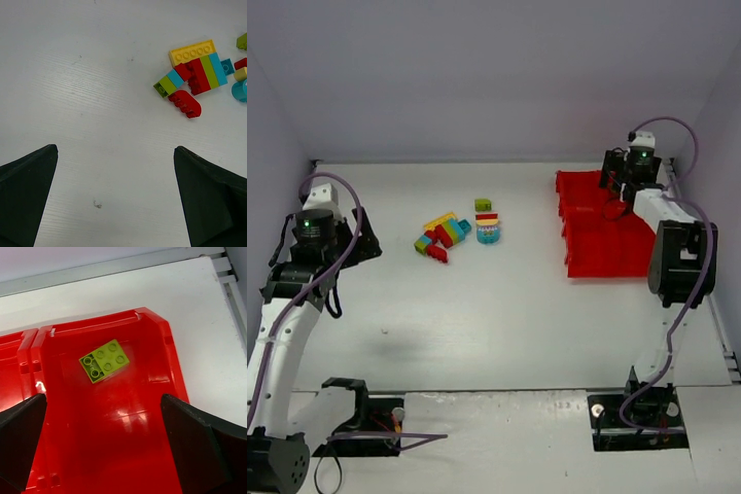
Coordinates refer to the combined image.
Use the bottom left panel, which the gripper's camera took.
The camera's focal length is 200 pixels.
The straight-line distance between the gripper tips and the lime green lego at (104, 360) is 79 mm.
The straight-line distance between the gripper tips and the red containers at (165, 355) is 65 mm.
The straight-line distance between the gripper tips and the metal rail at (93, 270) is 202 mm.
